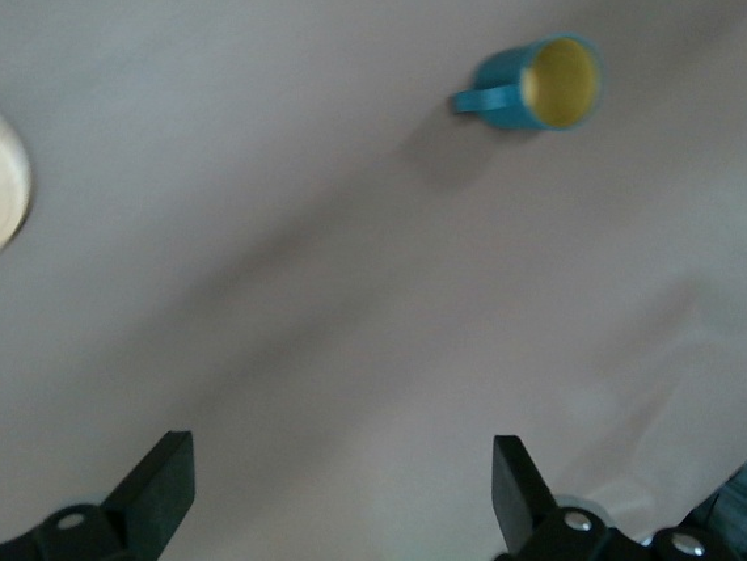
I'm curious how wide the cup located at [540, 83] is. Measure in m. 0.069 m.
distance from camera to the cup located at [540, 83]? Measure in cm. 48.8 cm.
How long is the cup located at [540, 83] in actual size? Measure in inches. 4.5 in.
